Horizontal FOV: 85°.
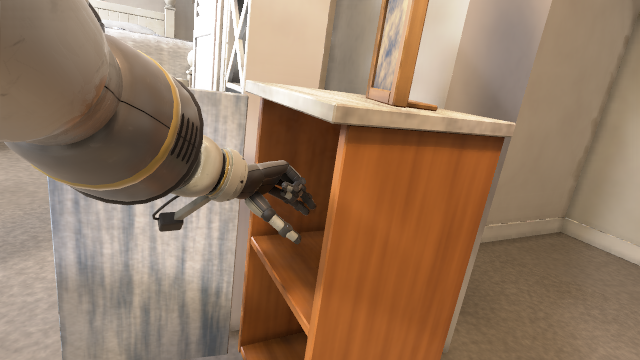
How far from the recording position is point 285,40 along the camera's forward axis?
71.6 cm

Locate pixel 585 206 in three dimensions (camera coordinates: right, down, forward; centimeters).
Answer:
(141.8, 14.2, 186.7)

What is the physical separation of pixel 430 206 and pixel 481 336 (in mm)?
752

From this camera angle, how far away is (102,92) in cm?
17.7

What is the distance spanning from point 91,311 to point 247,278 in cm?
27.7

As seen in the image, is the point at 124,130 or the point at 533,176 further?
the point at 533,176

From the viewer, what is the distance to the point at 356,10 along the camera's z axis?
89.7cm

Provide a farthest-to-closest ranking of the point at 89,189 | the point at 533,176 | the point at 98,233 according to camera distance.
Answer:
1. the point at 533,176
2. the point at 98,233
3. the point at 89,189

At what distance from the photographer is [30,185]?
1568 mm

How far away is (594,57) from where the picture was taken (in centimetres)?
161.6

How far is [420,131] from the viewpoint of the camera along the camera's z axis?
1.353 ft

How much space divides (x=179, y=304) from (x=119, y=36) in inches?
87.55

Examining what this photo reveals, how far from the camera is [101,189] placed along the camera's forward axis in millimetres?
235

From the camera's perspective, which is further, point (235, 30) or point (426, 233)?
point (235, 30)

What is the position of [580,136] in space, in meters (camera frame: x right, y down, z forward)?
(1.321, -0.221, 1.773)

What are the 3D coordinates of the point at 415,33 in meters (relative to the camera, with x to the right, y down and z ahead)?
(0.113, -0.173, 0.413)

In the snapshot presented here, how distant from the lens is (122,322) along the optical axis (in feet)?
2.133

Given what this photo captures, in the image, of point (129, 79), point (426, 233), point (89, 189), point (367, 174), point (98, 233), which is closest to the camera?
point (129, 79)

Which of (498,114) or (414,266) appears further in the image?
(498,114)

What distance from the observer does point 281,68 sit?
73.0 cm

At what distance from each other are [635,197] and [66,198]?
2.226 metres

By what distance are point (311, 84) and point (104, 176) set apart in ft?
1.976

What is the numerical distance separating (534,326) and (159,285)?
3.572 feet
